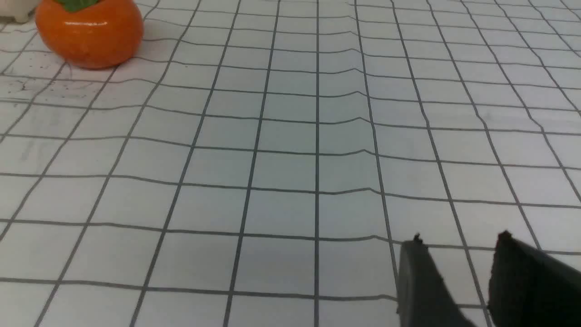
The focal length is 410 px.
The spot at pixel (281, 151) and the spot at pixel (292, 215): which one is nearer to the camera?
the spot at pixel (292, 215)
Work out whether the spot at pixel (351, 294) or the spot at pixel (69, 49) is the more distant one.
the spot at pixel (69, 49)
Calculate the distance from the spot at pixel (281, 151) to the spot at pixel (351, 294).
126mm
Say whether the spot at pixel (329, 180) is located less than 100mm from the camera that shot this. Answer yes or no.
no
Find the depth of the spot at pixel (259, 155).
311mm
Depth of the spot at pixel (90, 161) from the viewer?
298mm
